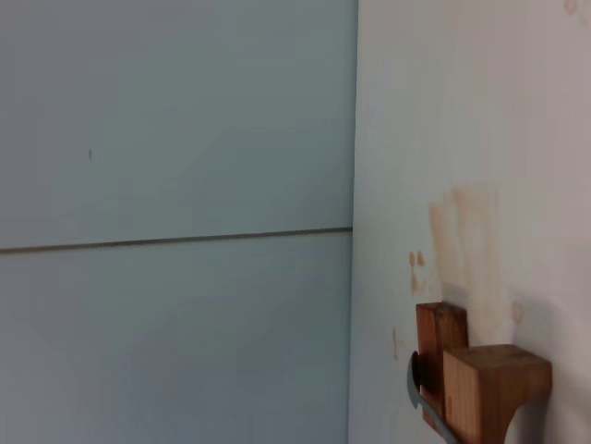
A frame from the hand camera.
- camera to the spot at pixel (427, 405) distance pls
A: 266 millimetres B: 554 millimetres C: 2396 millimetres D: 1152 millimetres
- A
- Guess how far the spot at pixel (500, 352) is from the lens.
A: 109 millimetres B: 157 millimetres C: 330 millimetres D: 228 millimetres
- D
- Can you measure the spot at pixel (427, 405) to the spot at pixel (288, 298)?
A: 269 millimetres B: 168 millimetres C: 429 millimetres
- A
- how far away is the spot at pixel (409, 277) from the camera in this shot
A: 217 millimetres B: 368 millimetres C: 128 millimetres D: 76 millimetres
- B
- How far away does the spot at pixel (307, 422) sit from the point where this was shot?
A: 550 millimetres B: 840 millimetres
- A
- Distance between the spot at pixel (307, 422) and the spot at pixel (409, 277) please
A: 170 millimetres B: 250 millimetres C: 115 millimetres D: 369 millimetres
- B
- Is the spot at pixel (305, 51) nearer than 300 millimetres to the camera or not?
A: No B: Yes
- A
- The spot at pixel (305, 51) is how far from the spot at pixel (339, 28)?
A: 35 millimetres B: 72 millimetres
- A
